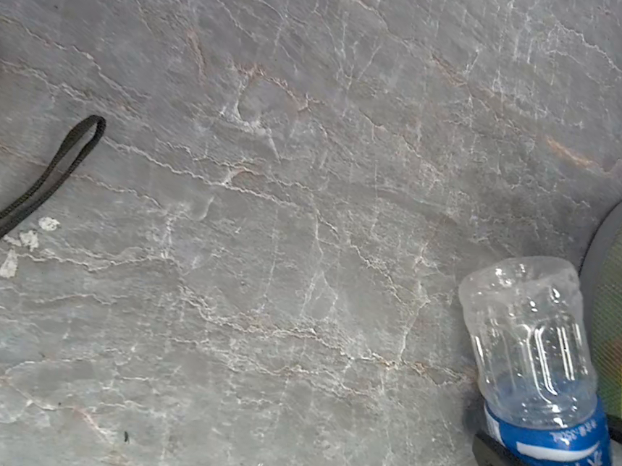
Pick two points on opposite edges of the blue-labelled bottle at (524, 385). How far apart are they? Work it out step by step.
True size ≈ 5.8 cm
Opposite edges: (482, 394), (595, 371)
Apparent size = √((595 - 482)² + (394 - 371)²) = 115 px
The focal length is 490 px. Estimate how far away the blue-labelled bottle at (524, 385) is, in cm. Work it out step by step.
Depth = focal length × true size / apparent size = 490 × 5.8 / 115 = 24.7 cm
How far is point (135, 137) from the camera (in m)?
0.222
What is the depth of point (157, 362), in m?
0.227
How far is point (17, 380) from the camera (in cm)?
20.1
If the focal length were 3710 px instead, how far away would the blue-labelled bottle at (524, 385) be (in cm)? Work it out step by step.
Depth = focal length × true size / apparent size = 3710 × 5.8 / 115 = 187.1 cm
